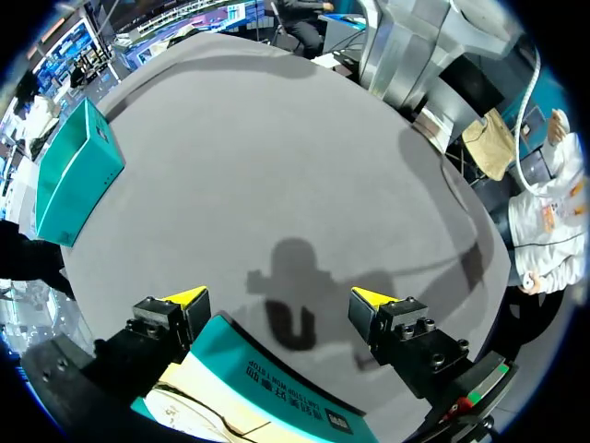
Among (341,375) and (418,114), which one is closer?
(341,375)

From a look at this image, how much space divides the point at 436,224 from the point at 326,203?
252mm

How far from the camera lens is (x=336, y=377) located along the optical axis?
9.88 inches

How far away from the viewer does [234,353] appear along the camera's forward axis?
0.199 meters

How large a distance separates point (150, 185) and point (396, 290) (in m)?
0.520

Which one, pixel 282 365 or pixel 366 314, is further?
pixel 282 365

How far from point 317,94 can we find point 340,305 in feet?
1.522

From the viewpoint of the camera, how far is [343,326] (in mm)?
278

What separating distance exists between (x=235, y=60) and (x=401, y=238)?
67.7 cm

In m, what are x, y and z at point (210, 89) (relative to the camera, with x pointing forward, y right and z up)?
(0.405, -0.211, 0.355)

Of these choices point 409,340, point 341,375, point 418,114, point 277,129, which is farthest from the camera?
point 418,114

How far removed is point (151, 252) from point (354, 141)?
45.7 cm

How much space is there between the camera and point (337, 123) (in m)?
0.381

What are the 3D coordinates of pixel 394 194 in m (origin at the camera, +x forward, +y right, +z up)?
(0.342, 0.206, 0.053)

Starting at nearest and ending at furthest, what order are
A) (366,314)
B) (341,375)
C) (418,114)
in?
(366,314) → (341,375) → (418,114)

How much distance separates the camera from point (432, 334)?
5.6 cm

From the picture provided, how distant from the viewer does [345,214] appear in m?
0.327

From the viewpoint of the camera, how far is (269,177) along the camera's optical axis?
33.9 cm

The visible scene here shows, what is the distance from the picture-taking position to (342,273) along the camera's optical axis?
0.987ft

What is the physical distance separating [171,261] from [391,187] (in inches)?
17.03

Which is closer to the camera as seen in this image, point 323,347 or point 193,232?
point 323,347

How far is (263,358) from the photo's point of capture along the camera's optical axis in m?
0.245

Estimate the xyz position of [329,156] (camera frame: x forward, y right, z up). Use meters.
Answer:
(0.357, 0.077, 0.125)
